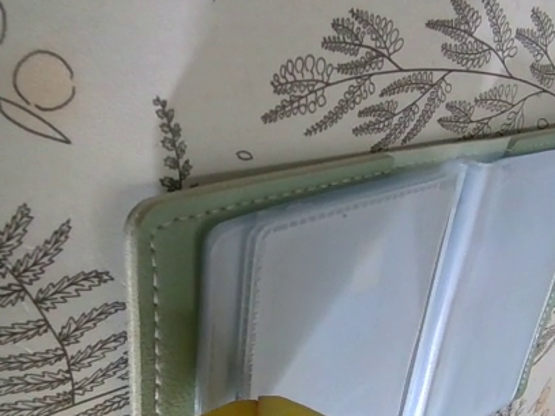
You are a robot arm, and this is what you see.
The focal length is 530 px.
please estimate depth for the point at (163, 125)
Its depth is about 7.6 centimetres.
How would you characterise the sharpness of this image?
The image is somewhat soft and slightly blurred.
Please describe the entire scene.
A green holder with stitched edges lies open on a pale surface printed with dark botanical line drawings of leaves and fronds. Clear or whitish plastic sleeves are visible inside the holder. A yellow object, probably part of the gripper, protrudes at the bottom edge of the image.
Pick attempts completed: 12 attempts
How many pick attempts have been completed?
12 attempts.
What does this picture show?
The picture shows an open green holder with translucent plastic sleeves resting on a surface decorated with leaf drawings.
